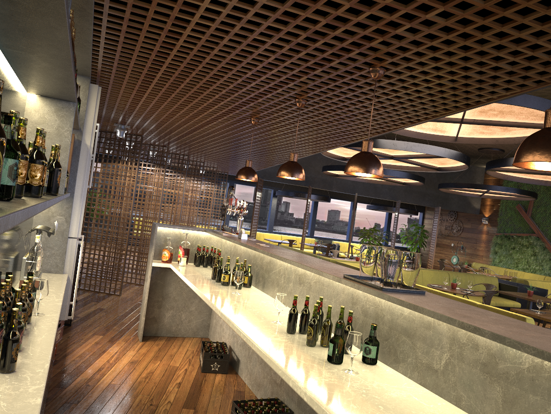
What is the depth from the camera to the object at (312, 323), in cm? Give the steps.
Edges: (315, 304), (310, 346)
True size parallel to the image plane ≈ 26.1 cm
Size in pixels = √((315 - 310)² + (346 - 304)²) = 42 px
Focal length ≈ 480 px
Distance = focal length × true size / size in pixels = 480 × 26.1 / 42 = 298.3 cm
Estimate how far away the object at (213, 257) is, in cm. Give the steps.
Edges: (215, 247), (211, 268)
True size parallel to the image plane ≈ 26.2 cm
Size in pixels = √((215 - 211)² + (268 - 247)²) = 21 px
Distance = focal length × true size / size in pixels = 480 × 26.2 / 21 = 598.9 cm
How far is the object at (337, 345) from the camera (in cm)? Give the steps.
Edges: (338, 320), (334, 364)
True size parallel to the image plane ≈ 24.2 cm
Size in pixels = √((338 - 334)² + (364 - 320)²) = 44 px
Distance = focal length × true size / size in pixels = 480 × 24.2 / 44 = 264.0 cm
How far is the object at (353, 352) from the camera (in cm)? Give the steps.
Edges: (354, 330), (352, 374)
True size parallel to the image plane ≈ 22.9 cm
Size in pixels = √((354 - 352)² + (374 - 330)²) = 44 px
Distance = focal length × true size / size in pixels = 480 × 22.9 / 44 = 249.8 cm
